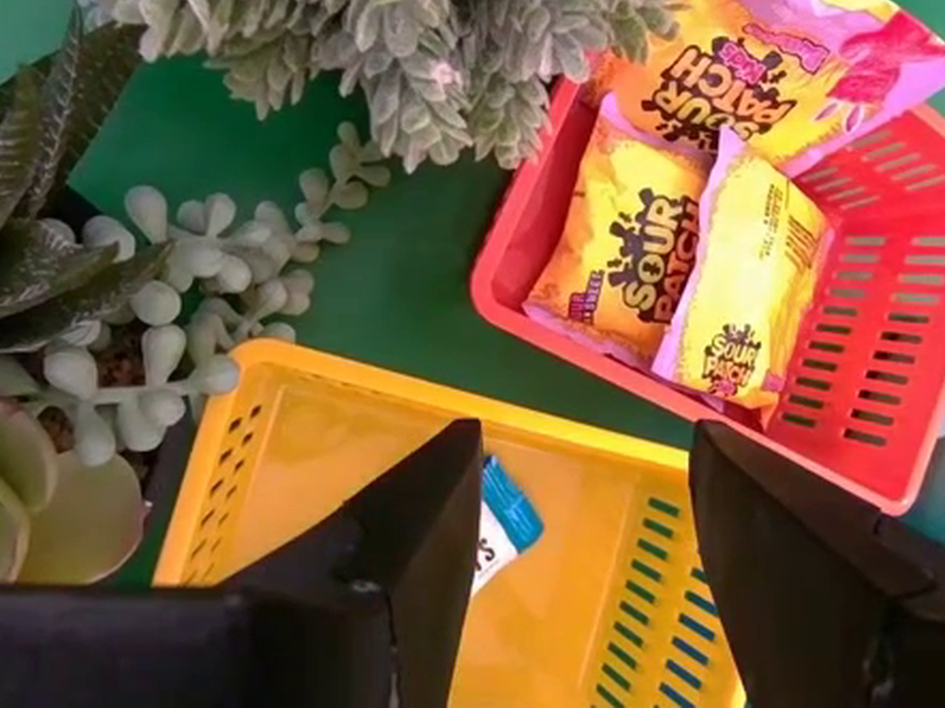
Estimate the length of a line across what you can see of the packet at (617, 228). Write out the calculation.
Physical span ~ 4.2 cm
Opposite edges: (569, 210), (693, 258)
Apparent span = sqrt((693 - 569)**2 + (258 - 210)**2) = 133 px
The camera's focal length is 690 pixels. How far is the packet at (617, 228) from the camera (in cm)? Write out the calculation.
Distance = focal length * physical span / apparent span = 690 * 4.2 / 133 = 21.8 cm
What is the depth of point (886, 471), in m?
0.21
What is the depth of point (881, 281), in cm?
23.9
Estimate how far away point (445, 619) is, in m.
0.08
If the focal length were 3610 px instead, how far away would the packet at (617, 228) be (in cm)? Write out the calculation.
Distance = focal length * physical span / apparent span = 3610 * 4.2 / 133 = 114.0 cm
